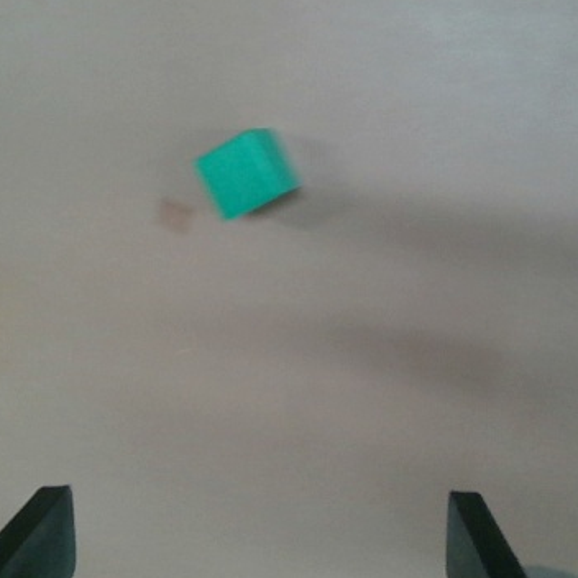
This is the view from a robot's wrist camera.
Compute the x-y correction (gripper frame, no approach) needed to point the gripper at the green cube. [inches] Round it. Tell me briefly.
It needs 1 inch to the left and 4 inches up.
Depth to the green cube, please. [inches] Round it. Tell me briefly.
Its depth is about 17 inches.
